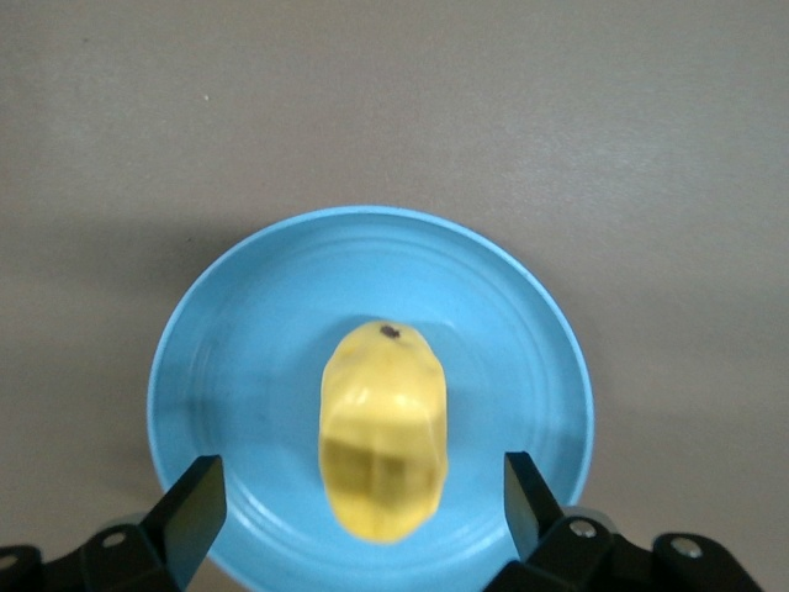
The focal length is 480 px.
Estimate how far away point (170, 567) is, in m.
0.11
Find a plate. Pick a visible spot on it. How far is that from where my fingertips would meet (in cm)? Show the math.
Where the fingertips would meet: at (366, 471), depth ≈ 16.4 cm
Plate: at (253, 333), depth ≈ 21.4 cm
Ahead = object depth − fingertip depth = 21.4 − 16.4 = 5.0 cm
Right of the fingertips ≈ -5.4 cm
Down from the fingertips ≈ -4.4 cm
Straight-line distance = √(ahead² + right² + down²) = √(5.0² + (-5.4)² + (-4.4)²) = 8.6 cm
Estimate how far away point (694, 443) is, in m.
0.23
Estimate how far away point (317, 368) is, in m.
0.22
